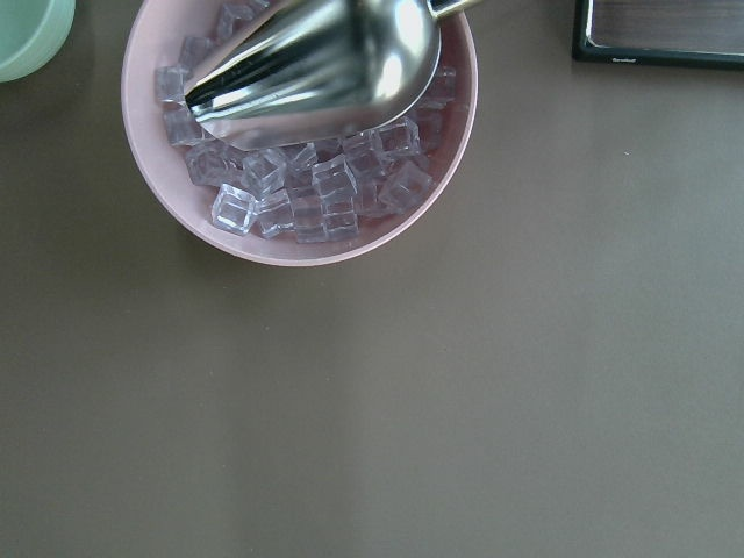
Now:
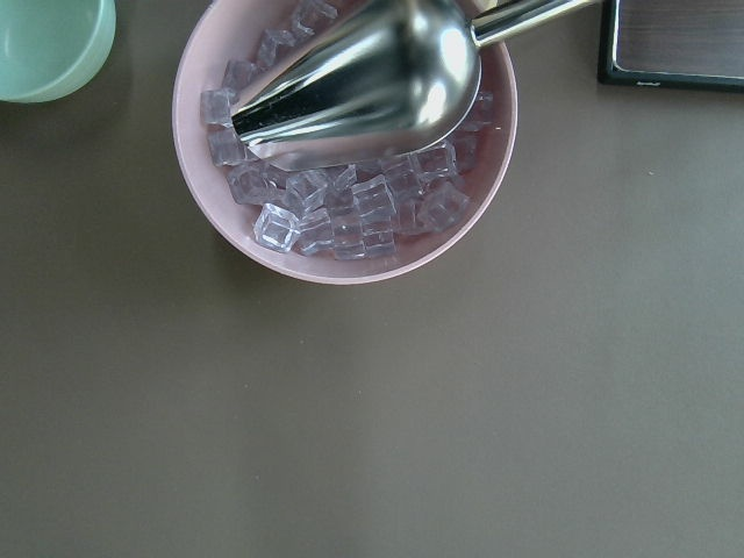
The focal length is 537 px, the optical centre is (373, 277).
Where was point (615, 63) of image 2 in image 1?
[589, 39]
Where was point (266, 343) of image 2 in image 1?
[232, 330]
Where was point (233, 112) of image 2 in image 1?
[186, 89]
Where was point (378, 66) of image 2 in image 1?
[332, 39]
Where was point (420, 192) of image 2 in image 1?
[382, 172]
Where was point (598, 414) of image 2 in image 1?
[571, 402]
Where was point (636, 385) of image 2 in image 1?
[611, 372]
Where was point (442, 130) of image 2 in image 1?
[400, 105]
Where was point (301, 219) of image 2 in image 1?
[261, 200]
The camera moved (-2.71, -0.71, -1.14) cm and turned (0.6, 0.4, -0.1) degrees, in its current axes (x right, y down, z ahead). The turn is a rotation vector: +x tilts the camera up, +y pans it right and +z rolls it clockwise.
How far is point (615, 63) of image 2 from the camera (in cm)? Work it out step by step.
Same point in image 1: (589, 39)
Lens distortion: small
With the camera's turn undone = (589, 39) rotated by (-0.6, -0.4, 0.1) degrees = (584, 47)
Shift in x = 584 - 615 = -31 px
Pixels from centre = 584 - 373 = 211 px
Depth = (focal length × move right - pixels from centre × move ahead) / shift = (537 × (-2.71) - 211 × (-1.14)) / (-31) = (-1455.27 - (-240.54)) / (-31) = -1214.73 / (-31) = 39.2 cm
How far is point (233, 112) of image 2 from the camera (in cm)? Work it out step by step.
Same point in image 1: (186, 89)
Lens distortion: small
With the camera's turn undone = (186, 89) rotated by (-0.6, -0.4, 0.1) degrees = (183, 95)
Shift in x = 183 - 233 = -50 px
Pixels from centre = 183 - 373 = -190 px
Depth = (focal length × move right - pixels from centre × move ahead) / shift = (537 × (-2.71) - (-190) × (-1.14)) / (-50) = (-1455.27 - 216.6) / (-50) = -1671.87 / (-50) = 33.4 cm
